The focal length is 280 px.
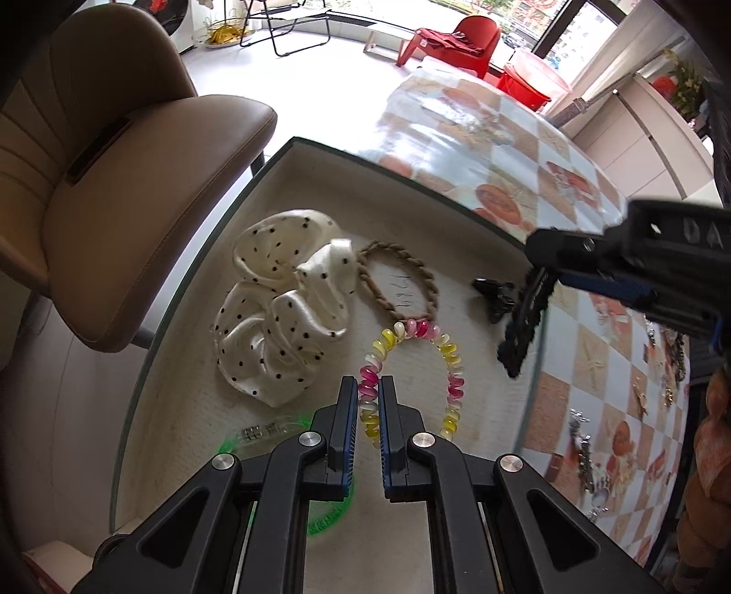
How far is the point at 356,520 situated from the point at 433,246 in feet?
0.621

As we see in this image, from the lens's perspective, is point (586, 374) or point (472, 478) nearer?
point (472, 478)

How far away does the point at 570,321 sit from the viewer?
0.706 ft

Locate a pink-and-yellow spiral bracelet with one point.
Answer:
(450, 365)

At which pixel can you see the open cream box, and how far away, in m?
(182,365), 0.134 m

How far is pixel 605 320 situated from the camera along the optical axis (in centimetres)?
23.1

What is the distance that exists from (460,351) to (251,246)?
5.56 inches

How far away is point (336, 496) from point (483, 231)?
18.2 centimetres

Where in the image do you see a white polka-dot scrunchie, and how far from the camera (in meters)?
(283, 311), 0.116 meters

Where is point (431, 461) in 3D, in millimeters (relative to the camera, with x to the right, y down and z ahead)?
(18, 43, 71)

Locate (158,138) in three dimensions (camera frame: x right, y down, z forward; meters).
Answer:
(-0.353, -0.291, 0.304)

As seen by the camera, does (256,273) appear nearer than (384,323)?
Yes

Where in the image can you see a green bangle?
[329, 516]

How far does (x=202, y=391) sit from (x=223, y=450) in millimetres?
36

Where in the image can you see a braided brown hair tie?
(397, 278)

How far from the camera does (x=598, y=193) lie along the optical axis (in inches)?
11.53

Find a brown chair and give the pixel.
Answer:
(114,192)

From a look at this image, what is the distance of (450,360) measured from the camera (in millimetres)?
141

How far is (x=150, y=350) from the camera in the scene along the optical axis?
0.111 meters

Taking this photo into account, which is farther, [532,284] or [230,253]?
[230,253]

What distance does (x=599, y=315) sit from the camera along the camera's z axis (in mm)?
230

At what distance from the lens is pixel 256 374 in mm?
131

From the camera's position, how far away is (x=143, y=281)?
0.885ft
